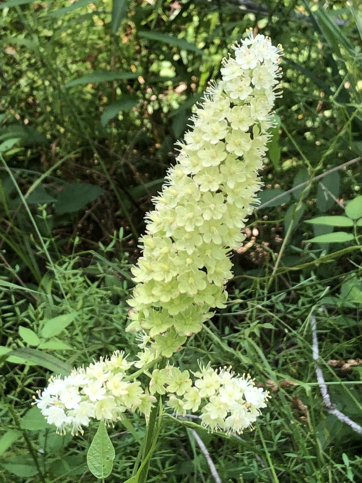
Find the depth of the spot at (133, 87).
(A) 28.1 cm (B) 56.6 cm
(B) 56.6 cm
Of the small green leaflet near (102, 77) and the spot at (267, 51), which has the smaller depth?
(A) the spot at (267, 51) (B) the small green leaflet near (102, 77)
(A) the spot at (267, 51)
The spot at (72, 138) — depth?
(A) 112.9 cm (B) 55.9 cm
(B) 55.9 cm
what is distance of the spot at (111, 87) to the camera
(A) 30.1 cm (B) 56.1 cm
(B) 56.1 cm
